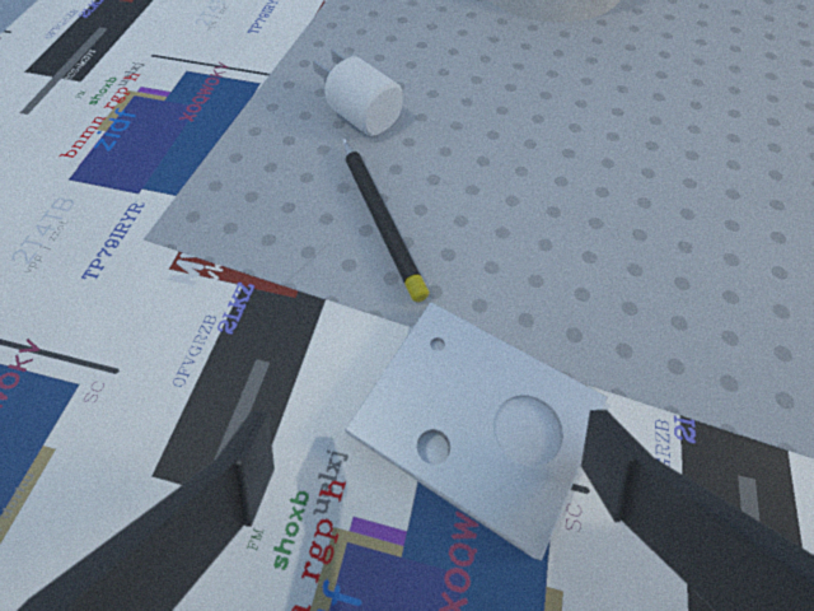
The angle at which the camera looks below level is 63°.
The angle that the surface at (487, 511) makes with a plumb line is 90°.
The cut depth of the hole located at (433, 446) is 0.009 m.
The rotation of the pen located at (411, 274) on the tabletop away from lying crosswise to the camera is 67°.
